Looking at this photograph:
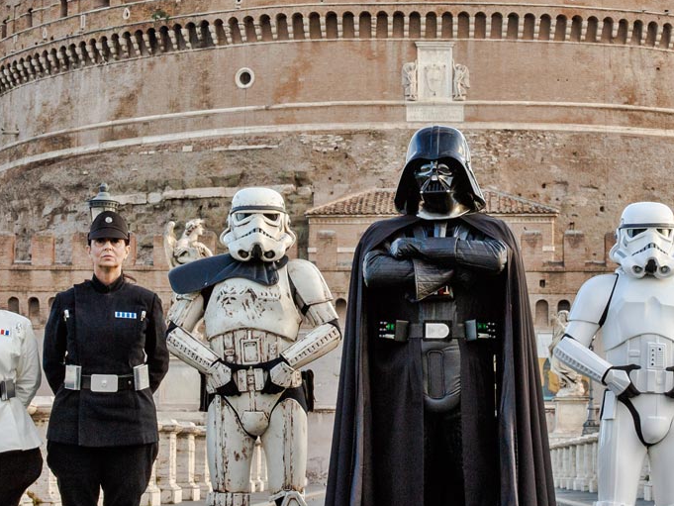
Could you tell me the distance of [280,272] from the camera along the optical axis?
644cm

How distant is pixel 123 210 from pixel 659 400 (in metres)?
49.2

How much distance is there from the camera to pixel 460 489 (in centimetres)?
588

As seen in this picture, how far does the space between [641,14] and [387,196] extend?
1246cm

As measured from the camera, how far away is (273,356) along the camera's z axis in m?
6.29

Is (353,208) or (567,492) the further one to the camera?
(353,208)

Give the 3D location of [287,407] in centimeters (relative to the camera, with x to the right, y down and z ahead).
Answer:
(-19, 59, 627)

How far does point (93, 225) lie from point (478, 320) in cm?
148

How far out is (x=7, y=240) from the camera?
4675 cm

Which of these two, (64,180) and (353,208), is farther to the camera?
(64,180)

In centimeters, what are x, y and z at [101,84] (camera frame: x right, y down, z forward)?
(-821, -588, 5778)

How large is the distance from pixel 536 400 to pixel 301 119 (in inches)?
1912

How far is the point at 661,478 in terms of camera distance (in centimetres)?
614

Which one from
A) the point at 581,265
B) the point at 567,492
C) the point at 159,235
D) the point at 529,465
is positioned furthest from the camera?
the point at 159,235

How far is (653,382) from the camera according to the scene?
6066 mm

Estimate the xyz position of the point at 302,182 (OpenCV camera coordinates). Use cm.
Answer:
(-111, -229, 5350)

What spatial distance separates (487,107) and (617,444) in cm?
4820

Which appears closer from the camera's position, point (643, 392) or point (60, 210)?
point (643, 392)

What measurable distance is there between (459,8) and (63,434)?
48178 millimetres

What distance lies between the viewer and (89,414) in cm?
627

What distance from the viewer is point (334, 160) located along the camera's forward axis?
53667mm

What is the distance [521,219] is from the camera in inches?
1864

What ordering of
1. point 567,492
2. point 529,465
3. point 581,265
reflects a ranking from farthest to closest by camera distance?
1. point 581,265
2. point 567,492
3. point 529,465
